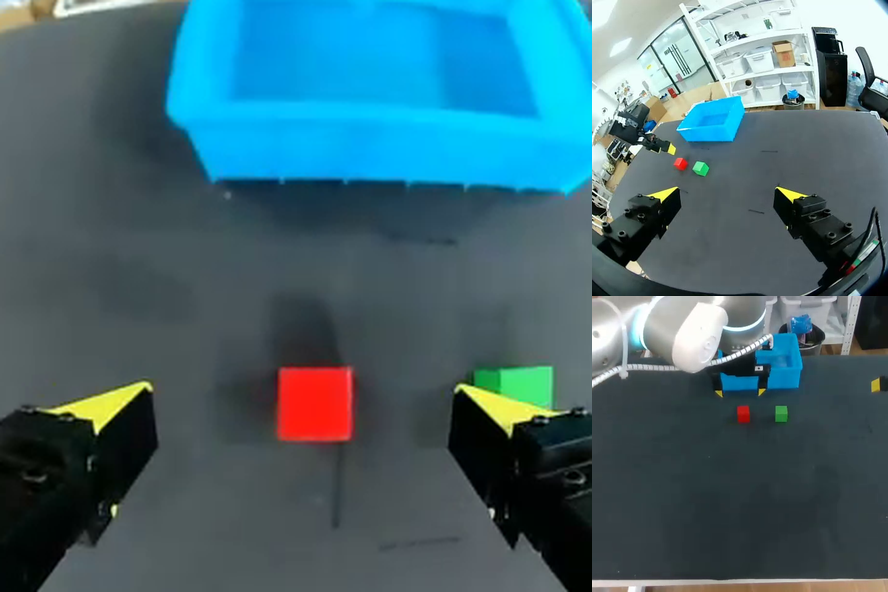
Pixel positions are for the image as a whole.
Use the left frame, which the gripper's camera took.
### Jaw opening for the red cube at [315, 402], in millimeters? No need to be exact.
31 millimetres

### what depth is the red cube at [315, 402] at
(Unit: millimeters) No need to be exact.
160 millimetres

### If you stretched a string from the red cube at [315, 402] straight to the green cube at [517, 383], how long would it be, in millimeters? No need to be exact.
93 millimetres

